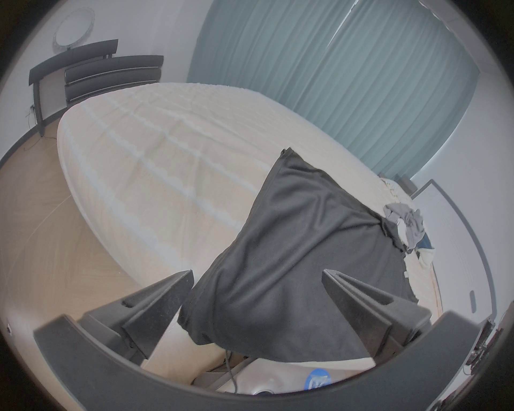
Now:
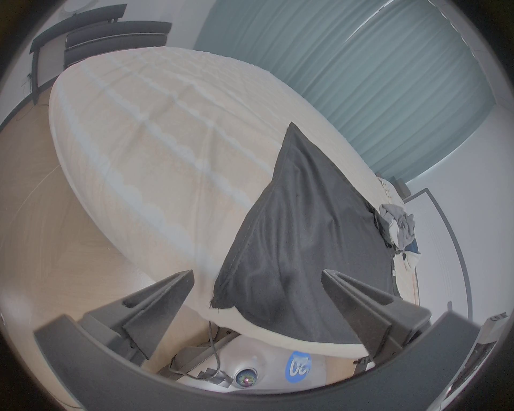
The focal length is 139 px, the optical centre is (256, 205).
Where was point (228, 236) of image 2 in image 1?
[210, 251]
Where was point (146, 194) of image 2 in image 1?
[143, 219]
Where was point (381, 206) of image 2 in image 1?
[385, 207]
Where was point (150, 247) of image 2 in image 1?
[146, 262]
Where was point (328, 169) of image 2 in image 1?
[318, 179]
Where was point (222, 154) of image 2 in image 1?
[207, 180]
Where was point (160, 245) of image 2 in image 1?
[154, 260]
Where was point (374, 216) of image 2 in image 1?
[377, 219]
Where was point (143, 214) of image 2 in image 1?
[141, 236]
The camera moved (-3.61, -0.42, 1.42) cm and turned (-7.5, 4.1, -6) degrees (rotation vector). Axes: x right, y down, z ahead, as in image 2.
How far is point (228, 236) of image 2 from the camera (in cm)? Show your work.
Same point in image 1: (210, 251)
Lens distortion: small
With the camera's turn undone = (210, 251) rotated by (7.5, -4.1, 6) degrees = (197, 227)
Parallax in x = 197 - 228 = -31 px
Pixels from centre = 197 - 256 = -59 px
Depth = (focal length * move right - pixels from centre * move ahead) / parallax = (139 * (-3.61) - (-59) * 1.42) / (-31) = (-501.79 - (-83.78)) / (-31) = -418.01 / (-31) = 13.5 cm
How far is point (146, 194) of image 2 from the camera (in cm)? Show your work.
Same point in image 1: (143, 219)
Lens distortion: too large to triangulate
Depth ~ 10.6 cm
